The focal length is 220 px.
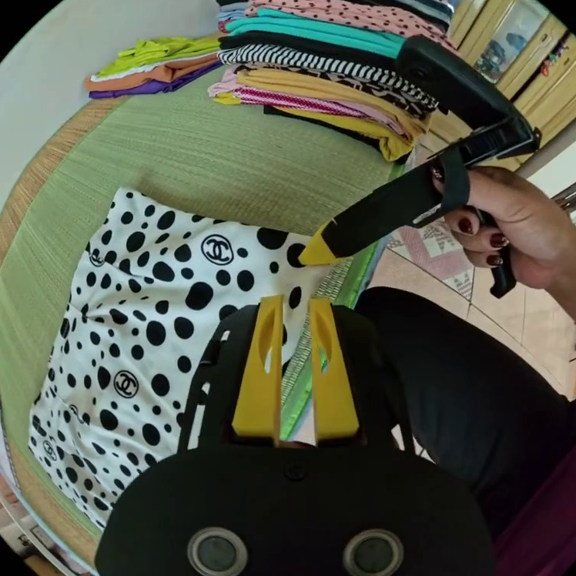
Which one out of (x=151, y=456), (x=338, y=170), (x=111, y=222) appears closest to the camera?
(x=151, y=456)

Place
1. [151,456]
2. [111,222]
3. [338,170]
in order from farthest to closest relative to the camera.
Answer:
[338,170] → [111,222] → [151,456]

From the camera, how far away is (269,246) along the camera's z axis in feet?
1.08

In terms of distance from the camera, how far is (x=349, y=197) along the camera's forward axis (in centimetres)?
41.8

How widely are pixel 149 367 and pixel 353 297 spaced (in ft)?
1.16

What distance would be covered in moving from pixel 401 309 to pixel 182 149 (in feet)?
1.99

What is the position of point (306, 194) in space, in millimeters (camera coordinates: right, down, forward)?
(35, -189, 415)

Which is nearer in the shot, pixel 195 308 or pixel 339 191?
pixel 195 308

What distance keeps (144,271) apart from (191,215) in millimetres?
128

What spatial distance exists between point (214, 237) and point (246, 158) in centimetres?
24.5

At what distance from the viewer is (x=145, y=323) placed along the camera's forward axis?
1.001ft

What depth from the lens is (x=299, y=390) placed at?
30.8 cm

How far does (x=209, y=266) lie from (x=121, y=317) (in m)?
0.18

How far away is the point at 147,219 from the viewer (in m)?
0.35

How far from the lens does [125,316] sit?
0.30 meters

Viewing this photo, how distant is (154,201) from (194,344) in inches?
11.37

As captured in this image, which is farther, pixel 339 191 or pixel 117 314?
pixel 339 191

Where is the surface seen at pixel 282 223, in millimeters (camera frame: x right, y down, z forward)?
(-11, -119, 392)

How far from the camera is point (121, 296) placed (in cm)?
30.6

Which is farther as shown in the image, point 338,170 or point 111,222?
point 338,170

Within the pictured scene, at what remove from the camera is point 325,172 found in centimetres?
43.6

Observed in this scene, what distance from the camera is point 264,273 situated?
0.33 meters

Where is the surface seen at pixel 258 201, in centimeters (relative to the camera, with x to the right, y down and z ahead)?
(-5.8, -17.0, 40.6)
